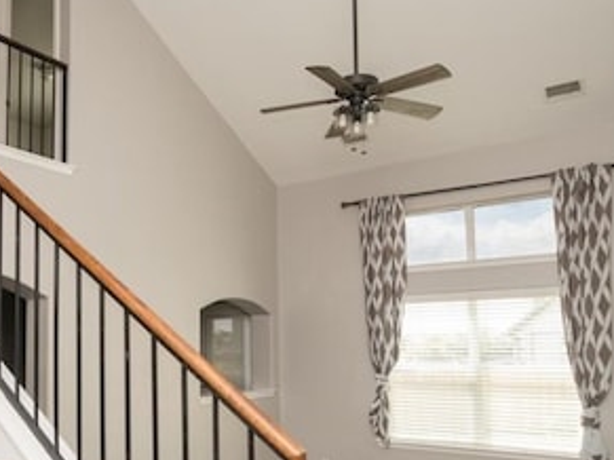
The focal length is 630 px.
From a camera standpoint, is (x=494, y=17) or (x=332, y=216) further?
(x=332, y=216)

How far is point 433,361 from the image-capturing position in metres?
6.24

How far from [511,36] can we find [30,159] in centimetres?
358

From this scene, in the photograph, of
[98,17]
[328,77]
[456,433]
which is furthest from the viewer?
[456,433]

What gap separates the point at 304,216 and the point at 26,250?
11.7 feet

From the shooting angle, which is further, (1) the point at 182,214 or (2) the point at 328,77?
(1) the point at 182,214

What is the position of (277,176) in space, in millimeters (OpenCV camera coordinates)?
(-375, -571, 7132)

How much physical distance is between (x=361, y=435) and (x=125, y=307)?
4849 mm

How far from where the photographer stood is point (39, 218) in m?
2.22

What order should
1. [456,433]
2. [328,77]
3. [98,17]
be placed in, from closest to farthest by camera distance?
[328,77], [98,17], [456,433]

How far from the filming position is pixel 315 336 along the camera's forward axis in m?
6.76

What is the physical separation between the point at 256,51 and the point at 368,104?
2.12 metres

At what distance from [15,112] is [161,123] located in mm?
1583

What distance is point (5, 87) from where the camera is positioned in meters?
5.40

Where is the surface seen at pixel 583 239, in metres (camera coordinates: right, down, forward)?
(2.14, 0.11, 5.72)

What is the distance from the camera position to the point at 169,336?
1.87m

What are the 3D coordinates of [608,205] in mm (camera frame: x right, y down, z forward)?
(2311, -153, 5725)

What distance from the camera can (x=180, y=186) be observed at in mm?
5632

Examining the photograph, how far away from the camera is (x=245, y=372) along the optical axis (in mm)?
6789

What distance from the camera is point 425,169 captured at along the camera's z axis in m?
6.50

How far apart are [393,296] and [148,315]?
4.61 metres

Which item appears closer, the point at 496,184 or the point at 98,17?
the point at 98,17

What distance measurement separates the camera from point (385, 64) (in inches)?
218
